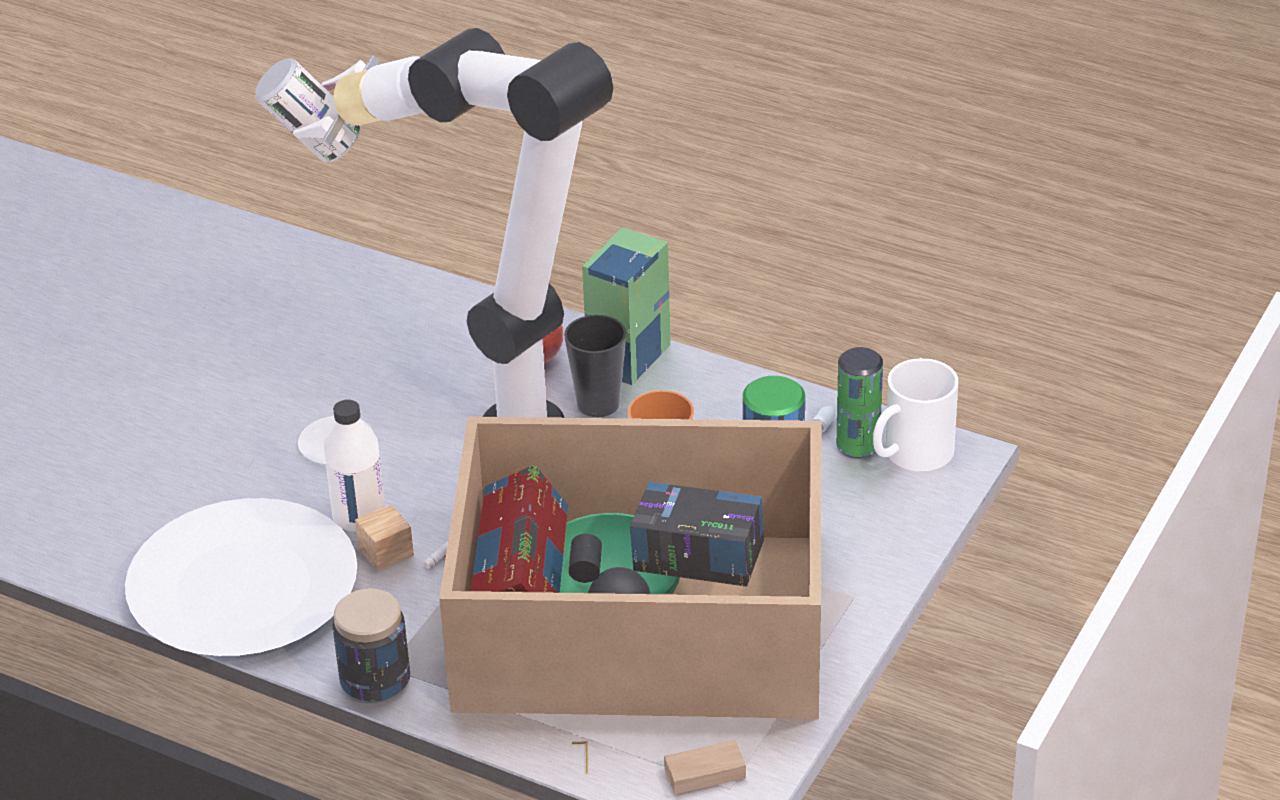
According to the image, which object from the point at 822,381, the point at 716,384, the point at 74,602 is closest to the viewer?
the point at 74,602

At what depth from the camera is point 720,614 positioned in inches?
114.41

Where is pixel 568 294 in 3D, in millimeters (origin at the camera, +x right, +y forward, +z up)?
(-126, 4878, 185)

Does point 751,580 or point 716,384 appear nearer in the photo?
point 751,580

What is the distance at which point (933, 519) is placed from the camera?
3.243m

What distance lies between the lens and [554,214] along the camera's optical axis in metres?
3.087

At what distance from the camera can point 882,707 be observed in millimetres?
4078

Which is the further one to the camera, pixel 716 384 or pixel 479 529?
pixel 716 384

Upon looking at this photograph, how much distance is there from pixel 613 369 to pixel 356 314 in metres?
0.407

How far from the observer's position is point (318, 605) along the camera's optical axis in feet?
10.300

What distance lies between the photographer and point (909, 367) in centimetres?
330.8

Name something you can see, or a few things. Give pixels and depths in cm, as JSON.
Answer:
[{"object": "box", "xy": [697, 533], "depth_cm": 297.2}, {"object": "cup", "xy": [596, 362], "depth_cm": 333.7}]

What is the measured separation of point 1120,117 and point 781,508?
2.301 meters

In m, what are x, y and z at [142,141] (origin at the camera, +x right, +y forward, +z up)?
(-0.948, 5.288, 0.493)

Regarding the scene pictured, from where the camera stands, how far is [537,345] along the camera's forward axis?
325.6 centimetres

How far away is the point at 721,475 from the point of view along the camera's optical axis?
3165mm

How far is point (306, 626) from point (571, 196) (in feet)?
6.939

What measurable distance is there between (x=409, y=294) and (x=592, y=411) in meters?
0.354
